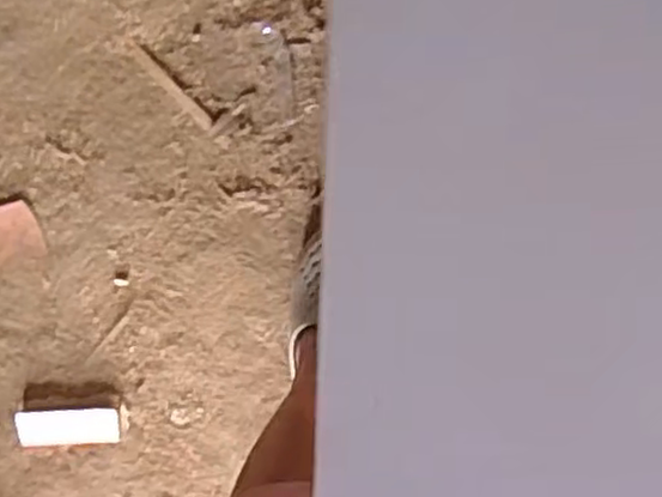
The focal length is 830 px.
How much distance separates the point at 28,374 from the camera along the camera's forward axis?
125.9 centimetres

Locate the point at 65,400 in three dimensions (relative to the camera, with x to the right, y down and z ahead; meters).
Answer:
(-0.400, 0.228, 1.269)

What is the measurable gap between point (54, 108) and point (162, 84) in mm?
158

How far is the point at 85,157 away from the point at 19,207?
0.407 feet

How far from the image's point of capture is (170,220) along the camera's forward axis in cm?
121.3

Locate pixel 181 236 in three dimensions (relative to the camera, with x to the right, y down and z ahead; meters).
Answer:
(-0.218, -0.018, 1.210)

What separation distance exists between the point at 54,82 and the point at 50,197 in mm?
165

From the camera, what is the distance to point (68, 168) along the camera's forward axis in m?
1.22

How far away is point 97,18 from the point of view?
118.2cm

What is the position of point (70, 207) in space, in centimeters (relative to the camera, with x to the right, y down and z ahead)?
(-38.1, -6.0, 122.6)

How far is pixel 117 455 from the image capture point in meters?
1.28

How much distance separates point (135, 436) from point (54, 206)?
14.37 inches

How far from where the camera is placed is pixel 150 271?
48.40 inches

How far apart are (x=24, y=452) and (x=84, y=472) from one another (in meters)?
0.09

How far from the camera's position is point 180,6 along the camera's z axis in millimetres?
1175

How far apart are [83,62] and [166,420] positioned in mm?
541

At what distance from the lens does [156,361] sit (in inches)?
49.40

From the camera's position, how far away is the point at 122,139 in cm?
121.1
